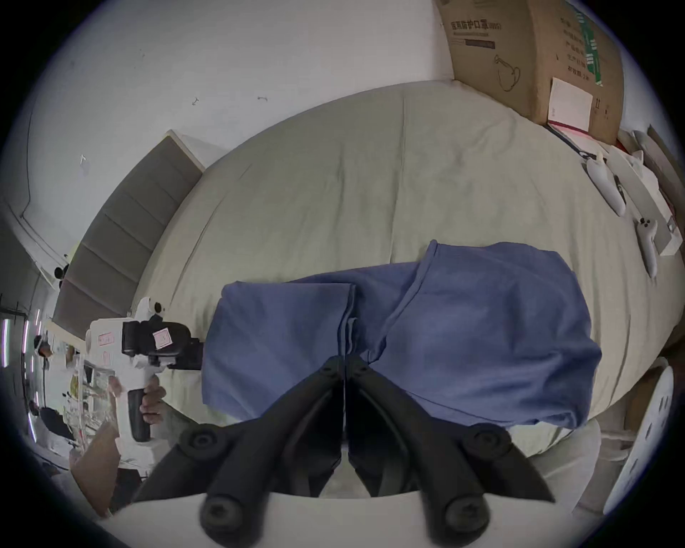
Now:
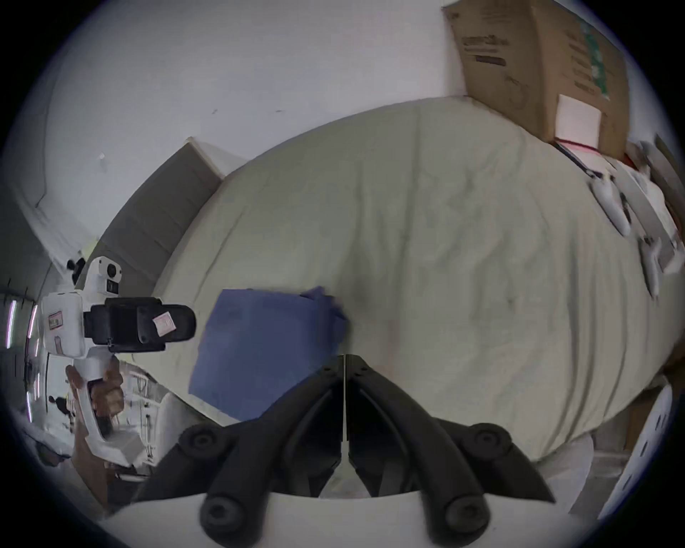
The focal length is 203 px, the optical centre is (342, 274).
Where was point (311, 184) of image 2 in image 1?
[291, 167]
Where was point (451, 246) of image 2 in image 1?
[441, 221]
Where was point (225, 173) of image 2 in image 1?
[206, 165]
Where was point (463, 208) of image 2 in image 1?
[452, 183]
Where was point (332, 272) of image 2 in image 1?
[312, 255]
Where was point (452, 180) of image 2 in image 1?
[440, 157]
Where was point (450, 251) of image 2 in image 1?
[441, 226]
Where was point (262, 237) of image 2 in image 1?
[240, 224]
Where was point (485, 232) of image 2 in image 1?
[478, 206]
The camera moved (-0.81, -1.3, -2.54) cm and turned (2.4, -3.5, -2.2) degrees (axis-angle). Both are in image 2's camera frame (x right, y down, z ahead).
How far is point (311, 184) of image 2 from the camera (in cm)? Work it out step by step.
In image 1: (291, 167)
Lens distortion: too large to triangulate
Depth: about 47.0 cm
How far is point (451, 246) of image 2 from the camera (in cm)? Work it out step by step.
In image 1: (441, 221)
Lens distortion: too large to triangulate
Depth: about 24.2 cm
